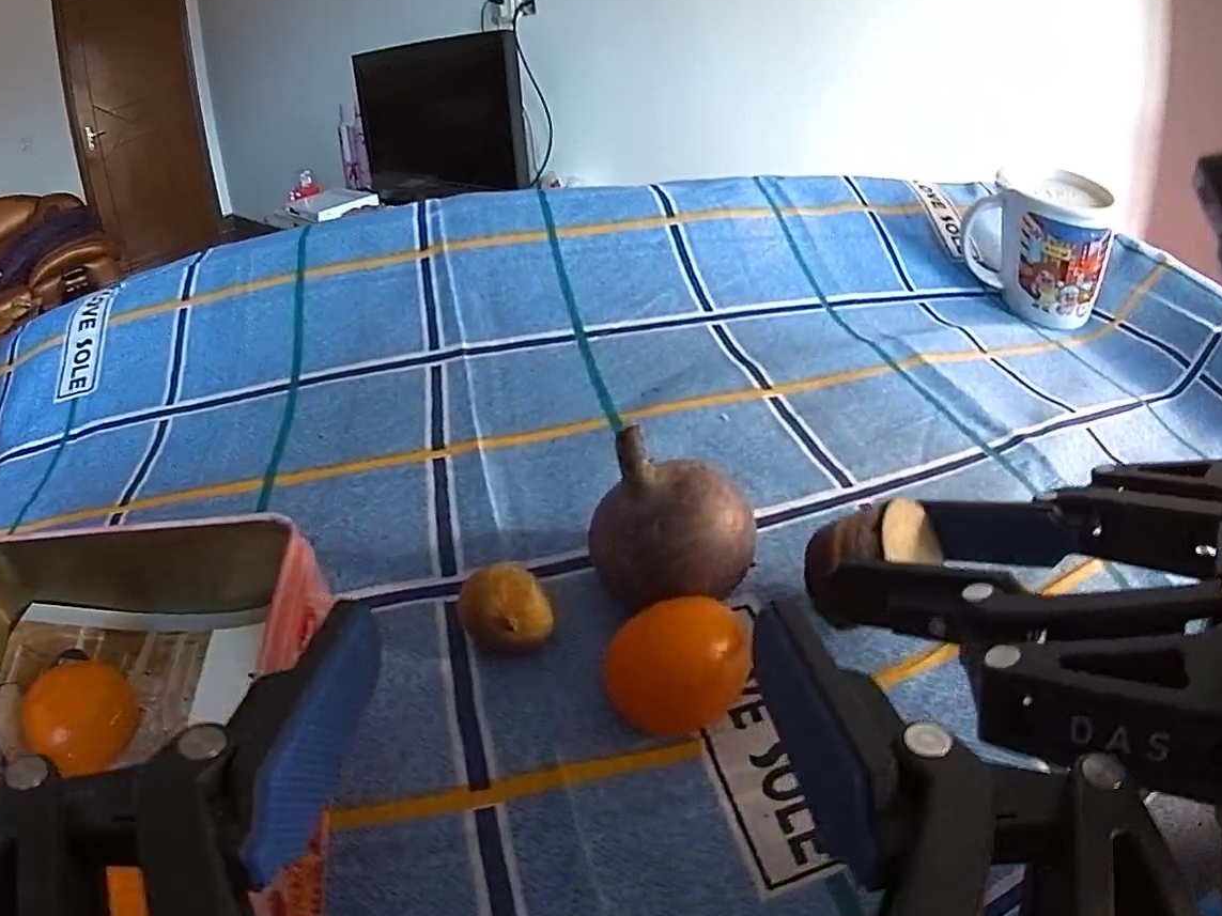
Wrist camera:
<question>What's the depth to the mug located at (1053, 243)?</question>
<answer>The camera is 0.323 m from the mug located at (1053, 243).</answer>
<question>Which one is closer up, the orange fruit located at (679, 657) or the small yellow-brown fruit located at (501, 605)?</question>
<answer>The orange fruit, I think.</answer>
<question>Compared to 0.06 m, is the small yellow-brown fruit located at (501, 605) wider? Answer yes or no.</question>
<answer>no</answer>
